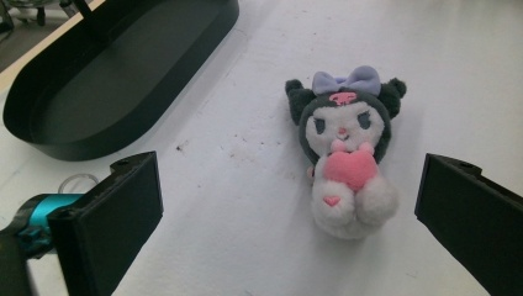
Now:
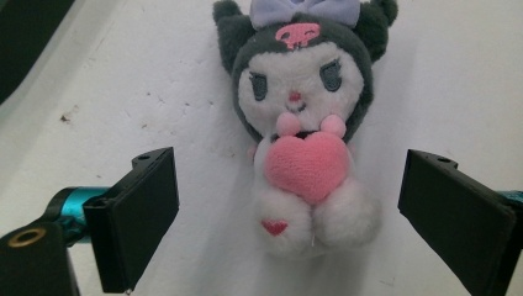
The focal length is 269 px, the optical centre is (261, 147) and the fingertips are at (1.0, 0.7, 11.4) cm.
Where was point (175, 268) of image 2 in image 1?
[250, 252]
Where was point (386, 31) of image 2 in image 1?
[399, 100]
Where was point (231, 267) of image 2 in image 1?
[291, 254]
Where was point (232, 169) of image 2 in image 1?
[293, 187]
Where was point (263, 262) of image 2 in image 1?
[314, 252]
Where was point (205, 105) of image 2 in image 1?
[274, 144]
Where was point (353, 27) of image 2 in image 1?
[377, 96]
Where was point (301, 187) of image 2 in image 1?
[348, 177]
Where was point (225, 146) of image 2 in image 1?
[288, 171]
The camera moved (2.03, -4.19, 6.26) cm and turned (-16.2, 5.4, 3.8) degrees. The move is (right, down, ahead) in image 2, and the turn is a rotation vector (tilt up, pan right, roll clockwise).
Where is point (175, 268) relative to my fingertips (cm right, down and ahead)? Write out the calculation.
In image 1: (250, 252)
Lens distortion: small
Without the rotation = (250, 252) rotated by (16.2, -5.4, -3.8) degrees = (230, 173)
Parallax in y = 173 - 268 = -95 px
Pixels from centre = 173 - 147 = 26 px
Depth = (focal length * move down - pixels from centre * move ahead) / parallax = (269 * (-4.19) - 26 * 6.26) / (-95) = (-1127.11 - 162.76) / (-95) = -1289.87 / (-95) = 13.6 cm
Right of the camera = (x - centre x) * depth / focal length = (175 - 261) * 13.6 / 269 = -4.3 cm
Down from the camera = (y - centre y) * depth / focal length = (268 - 147) * 13.6 / 269 = 6.1 cm
From the fingertips = (right, down, depth) - fingertips = (-4.3, 6.1, 13.6) - (1.0, 0.7, 11.4) = (-5.3, 5.4, 2.2) cm
Would the fingertips close on that exact spot? no
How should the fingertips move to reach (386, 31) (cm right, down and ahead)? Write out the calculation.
In image 1: (399, 100)
Lens distortion: small
Without the rotation = (399, 100) rotated by (16.2, -5.4, -3.8) degrees = (374, 10)
Parallax in y = 10 - 31 = -21 px
Pixels from centre = 10 - 147 = -137 px
Depth = (focal length * move down - pixels from centre * move ahead) / parallax = (269 * (-4.19) - (-137) * 6.26) / (-21) = (-1127.11 - (-857.62)) / (-21) = -269.49 / (-21) = 12.8 cm
Right of the camera = (x - centre x) * depth / focal length = (386 - 261) * 12.8 / 269 = 5.9 cm
Down from the camera = (y - centre y) * depth / focal length = (31 - 147) * 12.8 / 269 = -5.5 cm
From the fingertips = (right, down, depth) - fingertips = (5.9, -5.5, 12.8) - (1.0, 0.7, 11.4) = (4.9, -6.2, 1.4) cm
Would the fingertips close on that exact spot? no
